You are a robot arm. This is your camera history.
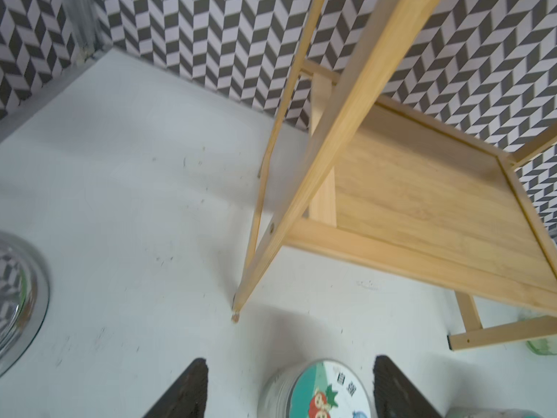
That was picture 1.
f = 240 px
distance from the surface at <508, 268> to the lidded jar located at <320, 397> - 0.206 m
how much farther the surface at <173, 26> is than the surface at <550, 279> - 0.189 m
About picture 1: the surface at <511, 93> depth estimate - 0.442 m
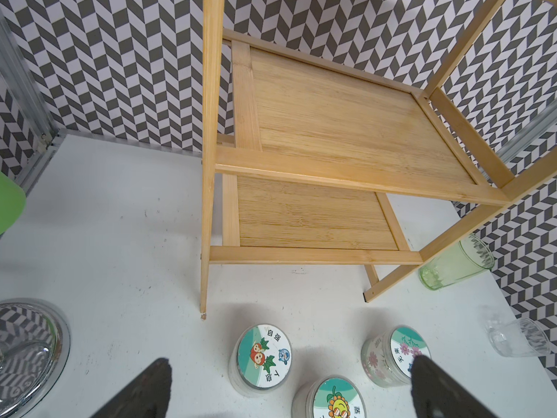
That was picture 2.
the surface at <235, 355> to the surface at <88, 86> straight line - 0.557 m
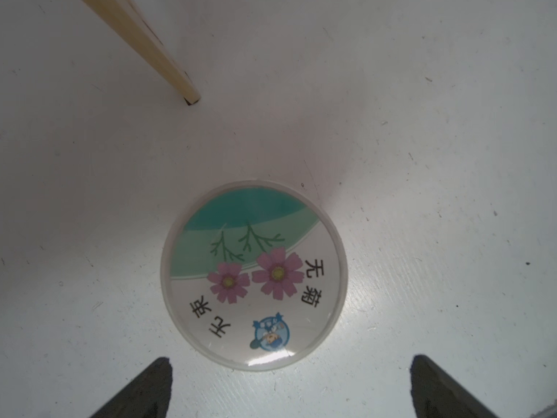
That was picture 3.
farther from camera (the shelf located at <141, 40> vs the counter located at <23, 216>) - The counter
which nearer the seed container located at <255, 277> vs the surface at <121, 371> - The seed container located at <255, 277>
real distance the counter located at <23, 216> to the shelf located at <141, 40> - 0.159 m
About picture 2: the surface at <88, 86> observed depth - 0.507 m
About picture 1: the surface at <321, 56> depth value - 0.440 m
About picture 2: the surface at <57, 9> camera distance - 0.419 m
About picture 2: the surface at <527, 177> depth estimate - 0.273 m
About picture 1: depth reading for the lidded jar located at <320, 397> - 0.193 m
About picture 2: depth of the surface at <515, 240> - 0.699 m
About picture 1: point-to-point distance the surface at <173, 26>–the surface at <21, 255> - 0.388 m
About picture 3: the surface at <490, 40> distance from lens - 0.179 m
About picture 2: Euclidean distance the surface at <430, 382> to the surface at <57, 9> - 0.638 m
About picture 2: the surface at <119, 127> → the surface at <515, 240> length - 1.090 m
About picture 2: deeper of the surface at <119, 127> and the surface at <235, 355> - The surface at <119, 127>
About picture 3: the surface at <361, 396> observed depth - 0.194 m
